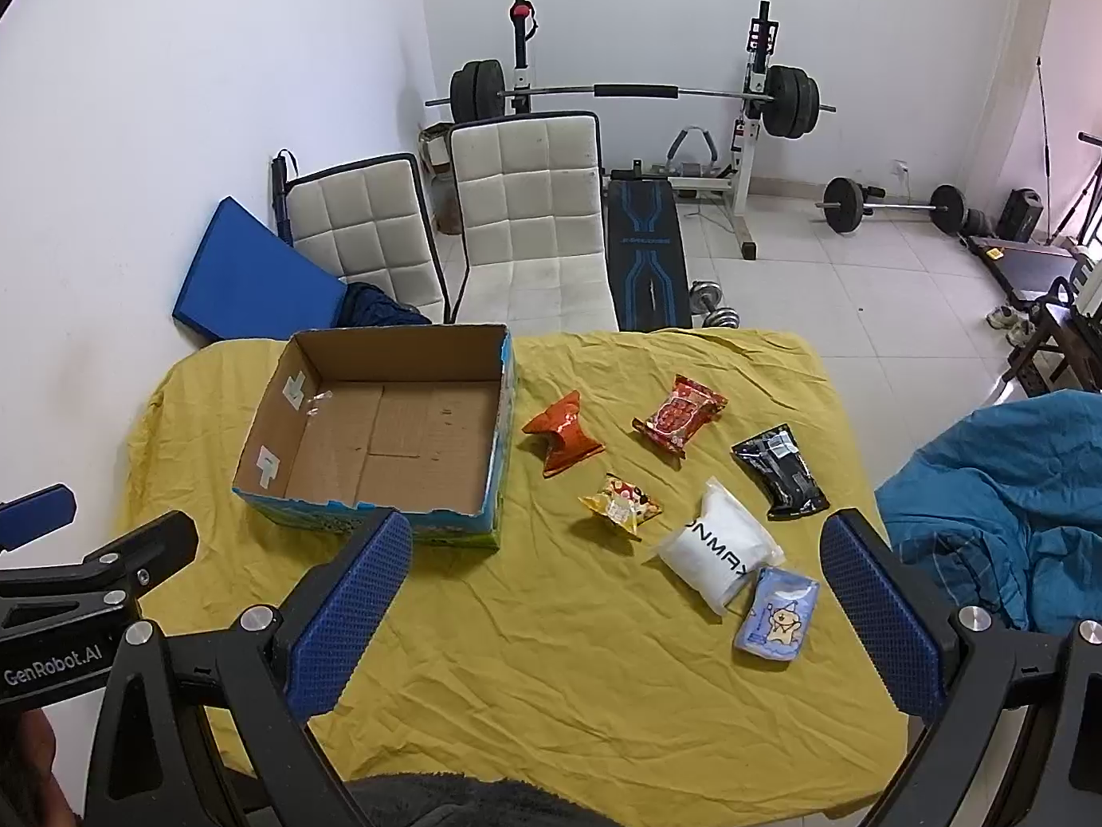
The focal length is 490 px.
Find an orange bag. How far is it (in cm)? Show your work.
Position in the image: (562, 442)
Edges: (548, 407), (576, 463)
Size in pixels = sqrt((576 - 548)^2 + (463 - 407)^2) = 63 px
Real size: about 8.0 cm
Distance from the camera = focal length * real size / size in pixels = 490 * 8.0 / 63 = 62.2 cm
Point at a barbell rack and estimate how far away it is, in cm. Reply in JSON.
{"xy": [626, 92], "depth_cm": 174.5}
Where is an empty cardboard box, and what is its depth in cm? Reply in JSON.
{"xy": [269, 436], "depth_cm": 53.8}
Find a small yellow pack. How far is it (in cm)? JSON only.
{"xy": [621, 502], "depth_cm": 55.3}
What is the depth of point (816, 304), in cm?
190.9
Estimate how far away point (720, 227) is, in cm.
225.5
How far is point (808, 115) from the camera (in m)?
1.678
